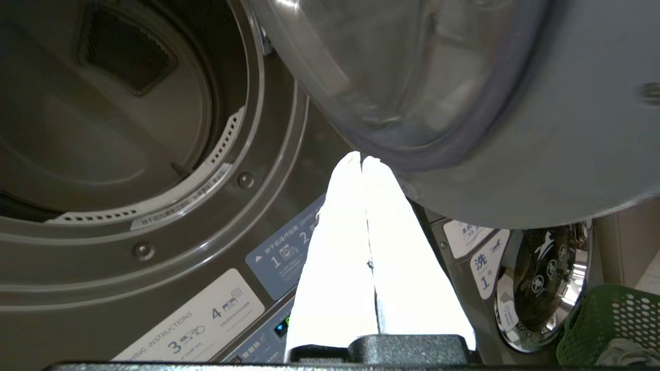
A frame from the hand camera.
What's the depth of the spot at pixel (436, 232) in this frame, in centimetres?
74.8
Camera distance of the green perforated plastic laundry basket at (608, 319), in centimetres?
124.1
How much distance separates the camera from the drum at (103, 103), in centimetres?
92.1
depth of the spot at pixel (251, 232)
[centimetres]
49.3
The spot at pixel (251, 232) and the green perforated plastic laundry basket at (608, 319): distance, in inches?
56.2
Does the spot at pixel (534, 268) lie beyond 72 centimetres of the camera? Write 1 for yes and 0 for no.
1
